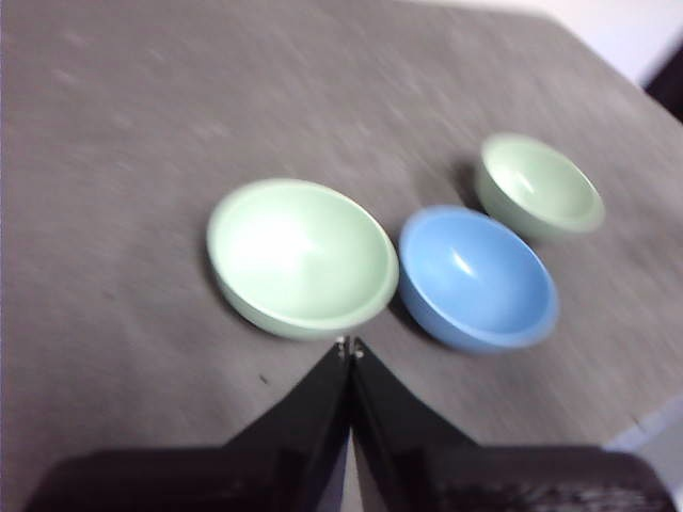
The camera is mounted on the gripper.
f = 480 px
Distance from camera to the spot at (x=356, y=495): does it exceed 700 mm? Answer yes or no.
No
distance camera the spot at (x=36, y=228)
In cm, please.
35.4 cm or so.
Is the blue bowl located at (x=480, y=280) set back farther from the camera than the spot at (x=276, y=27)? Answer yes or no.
No
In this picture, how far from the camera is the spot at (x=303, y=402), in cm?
Somewhere near 9.4 cm.
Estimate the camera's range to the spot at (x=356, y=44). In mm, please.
It's 693 mm away.
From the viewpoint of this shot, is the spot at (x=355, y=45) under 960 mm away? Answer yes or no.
Yes
